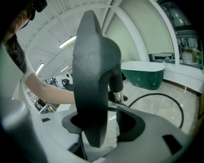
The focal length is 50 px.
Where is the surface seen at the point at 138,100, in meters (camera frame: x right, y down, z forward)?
(0.748, 0.382, 0.835)

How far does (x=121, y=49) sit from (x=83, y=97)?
93.72 inches

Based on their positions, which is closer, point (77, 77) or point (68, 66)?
point (77, 77)

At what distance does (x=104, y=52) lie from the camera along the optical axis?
0.071 metres

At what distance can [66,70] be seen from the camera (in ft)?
16.403

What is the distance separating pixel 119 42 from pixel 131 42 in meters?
0.664

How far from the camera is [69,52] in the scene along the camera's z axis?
8.788 feet

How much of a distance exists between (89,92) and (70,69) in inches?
270.26

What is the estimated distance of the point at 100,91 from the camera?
2.93 inches

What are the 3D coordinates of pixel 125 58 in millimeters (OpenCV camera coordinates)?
(1008, -1060, 1894)

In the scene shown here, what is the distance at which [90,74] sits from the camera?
72 mm

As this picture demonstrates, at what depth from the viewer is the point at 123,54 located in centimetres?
185.5

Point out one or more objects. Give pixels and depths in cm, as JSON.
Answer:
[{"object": "black nozzle", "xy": [90, 79], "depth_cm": 7.2}]

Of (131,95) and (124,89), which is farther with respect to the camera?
(124,89)

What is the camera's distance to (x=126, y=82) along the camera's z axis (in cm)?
160.7

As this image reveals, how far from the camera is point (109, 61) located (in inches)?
2.84

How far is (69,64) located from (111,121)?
5813 millimetres

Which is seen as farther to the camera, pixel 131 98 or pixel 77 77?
pixel 131 98
